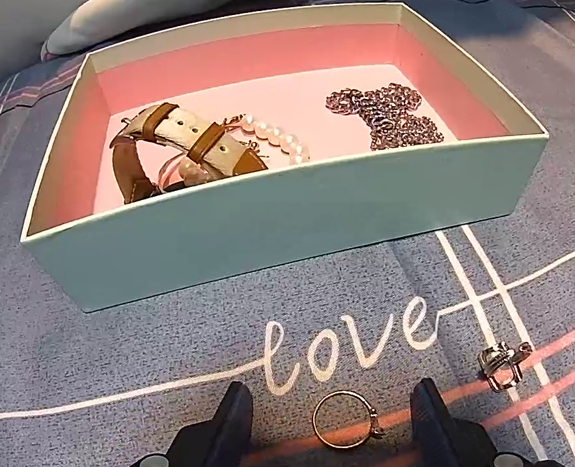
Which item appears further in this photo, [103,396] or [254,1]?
[254,1]

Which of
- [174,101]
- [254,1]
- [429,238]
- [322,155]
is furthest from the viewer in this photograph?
[254,1]

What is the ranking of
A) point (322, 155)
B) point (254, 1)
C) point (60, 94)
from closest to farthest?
point (322, 155) < point (60, 94) < point (254, 1)

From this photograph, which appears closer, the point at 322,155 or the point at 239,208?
the point at 239,208

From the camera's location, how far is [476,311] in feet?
0.441

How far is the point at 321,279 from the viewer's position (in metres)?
0.147

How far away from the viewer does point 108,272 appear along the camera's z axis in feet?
0.432

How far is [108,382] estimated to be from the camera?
0.410ft

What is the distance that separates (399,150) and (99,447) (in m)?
0.139

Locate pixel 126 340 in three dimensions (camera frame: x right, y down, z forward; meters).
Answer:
(-0.060, 0.037, 0.135)

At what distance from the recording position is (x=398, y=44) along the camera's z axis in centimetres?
23.7

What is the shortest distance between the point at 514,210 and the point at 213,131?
0.135 metres

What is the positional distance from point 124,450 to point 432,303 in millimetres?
121

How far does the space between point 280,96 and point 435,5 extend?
0.196 meters

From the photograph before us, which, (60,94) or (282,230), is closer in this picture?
(282,230)

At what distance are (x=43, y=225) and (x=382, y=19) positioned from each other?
22.0cm

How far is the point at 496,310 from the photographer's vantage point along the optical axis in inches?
5.24

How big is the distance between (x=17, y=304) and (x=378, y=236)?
166 mm

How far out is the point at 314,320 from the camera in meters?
0.134

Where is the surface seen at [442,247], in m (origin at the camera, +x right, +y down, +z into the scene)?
(0.063, 0.005, 0.156)

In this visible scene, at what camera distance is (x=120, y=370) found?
0.128 meters

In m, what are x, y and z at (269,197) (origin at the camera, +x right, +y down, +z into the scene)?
(-0.006, -0.011, 0.125)

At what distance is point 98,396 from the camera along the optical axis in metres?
0.122
